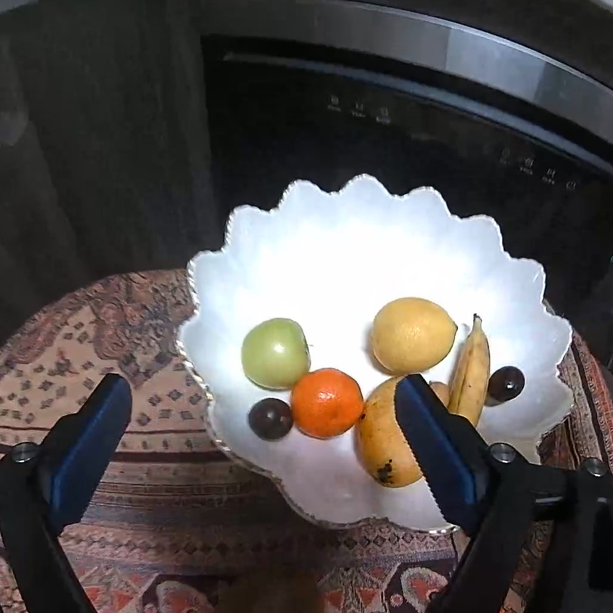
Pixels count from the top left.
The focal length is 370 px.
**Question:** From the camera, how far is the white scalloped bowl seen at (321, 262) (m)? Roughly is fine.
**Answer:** 0.31 m

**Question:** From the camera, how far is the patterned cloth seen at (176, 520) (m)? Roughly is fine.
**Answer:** 0.20 m

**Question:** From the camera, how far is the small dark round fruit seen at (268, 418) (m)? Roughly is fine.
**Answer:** 0.20 m

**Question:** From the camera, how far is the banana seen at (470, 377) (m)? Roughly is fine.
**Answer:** 0.22 m

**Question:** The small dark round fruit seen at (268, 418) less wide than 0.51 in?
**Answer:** no

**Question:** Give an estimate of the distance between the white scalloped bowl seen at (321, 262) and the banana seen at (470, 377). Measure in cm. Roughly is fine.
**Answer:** 15 cm

